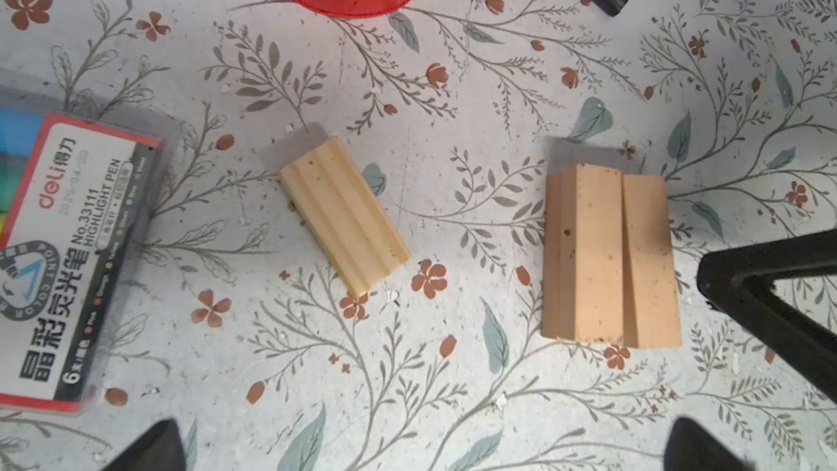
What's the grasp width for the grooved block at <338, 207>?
0.029 metres
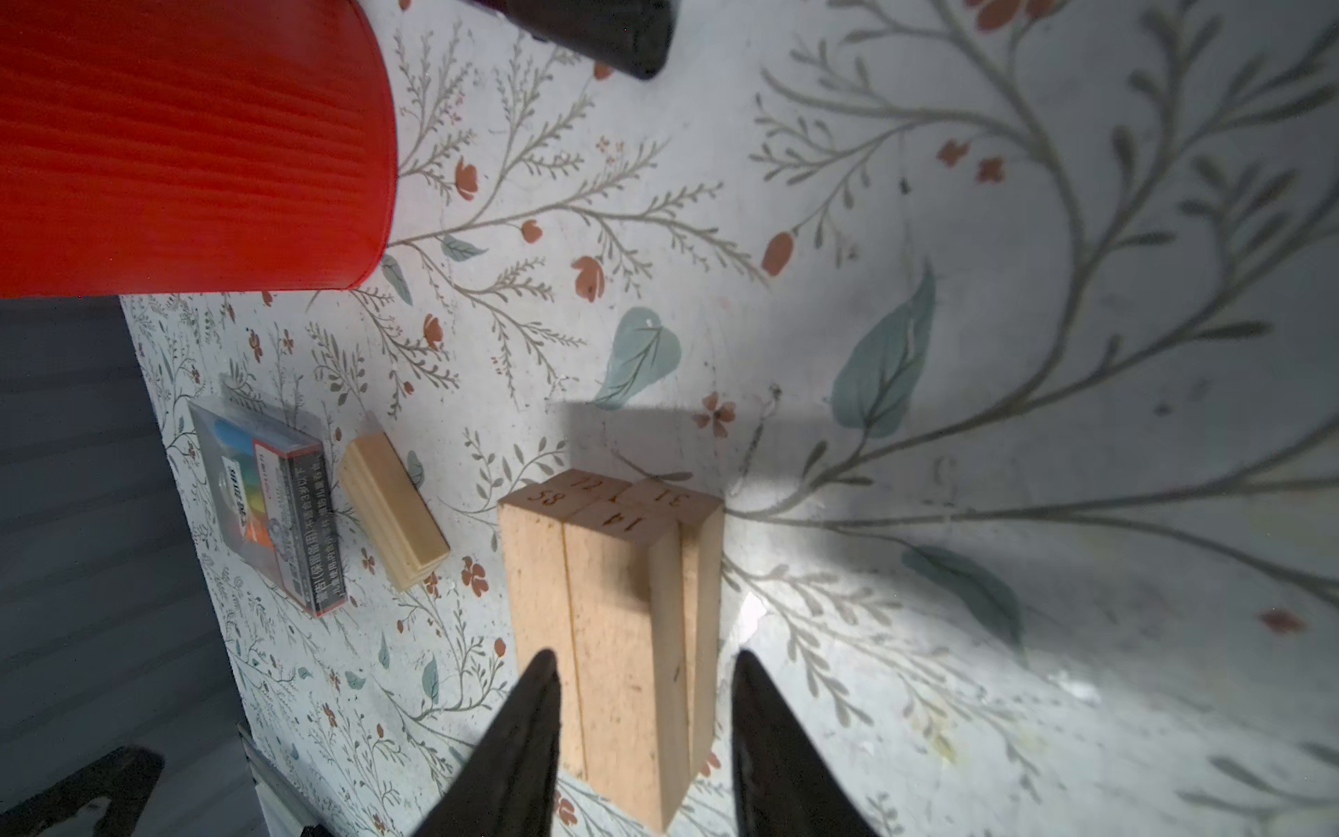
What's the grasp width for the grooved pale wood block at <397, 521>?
0.028 metres
